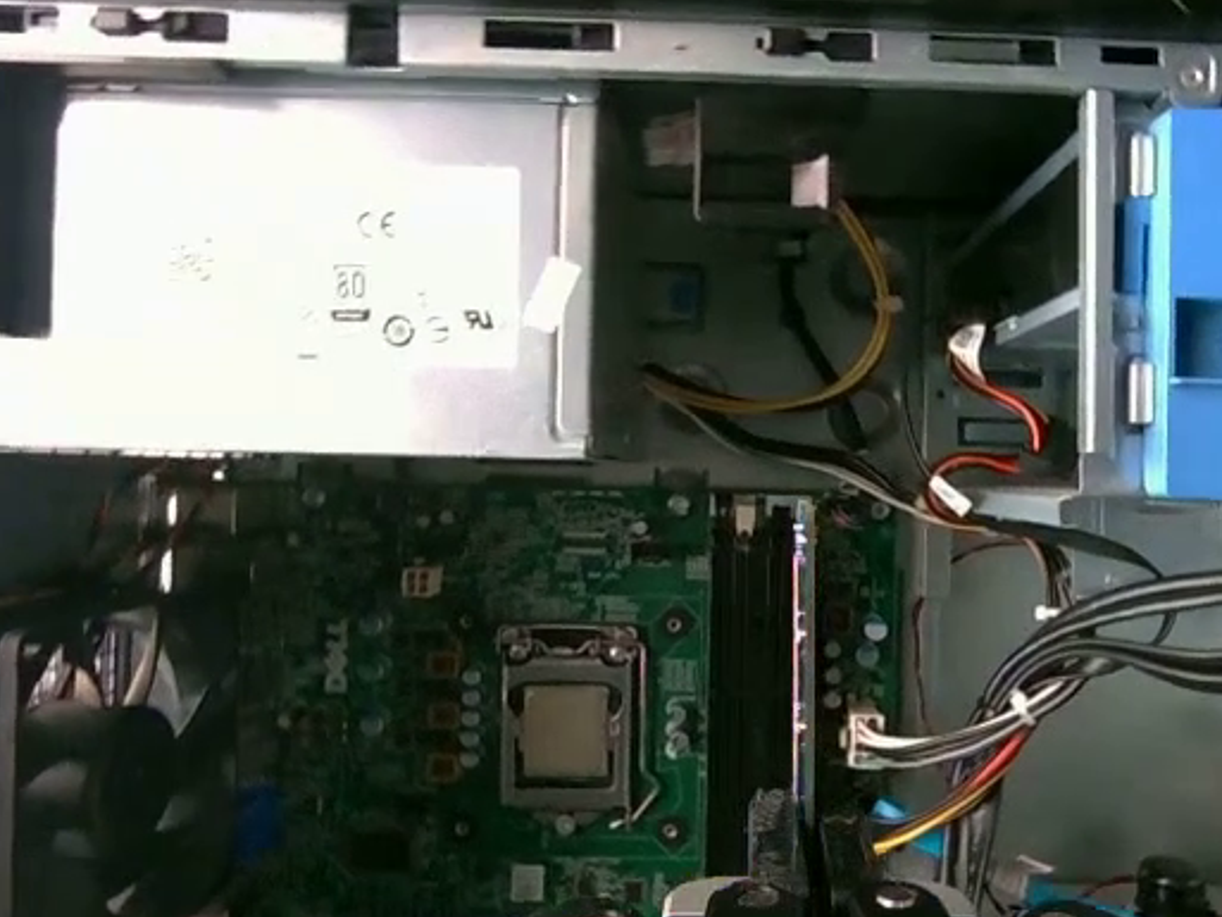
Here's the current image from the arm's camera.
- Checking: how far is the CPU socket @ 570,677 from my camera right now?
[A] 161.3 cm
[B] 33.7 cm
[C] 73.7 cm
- [B] 33.7 cm
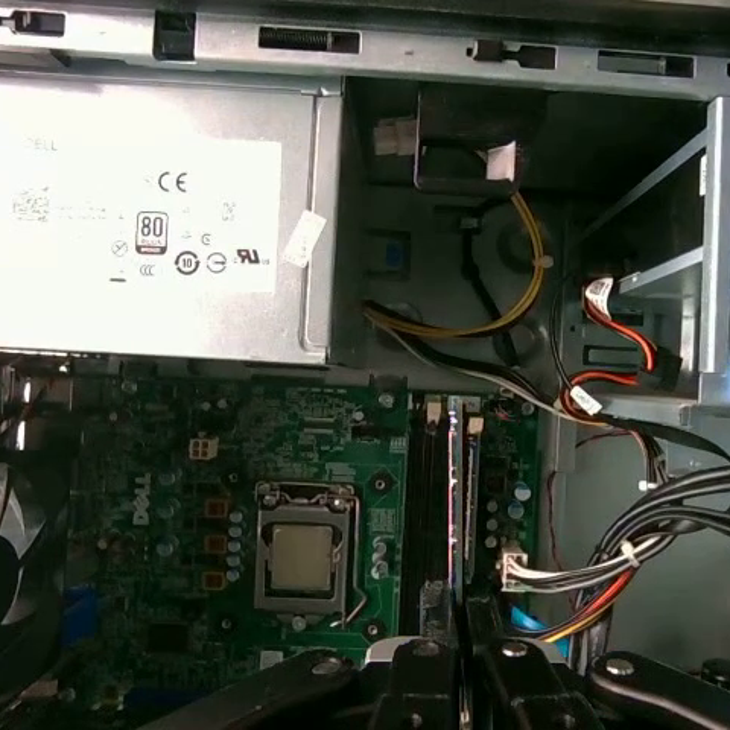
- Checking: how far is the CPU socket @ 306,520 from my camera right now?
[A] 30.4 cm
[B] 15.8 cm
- [A] 30.4 cm
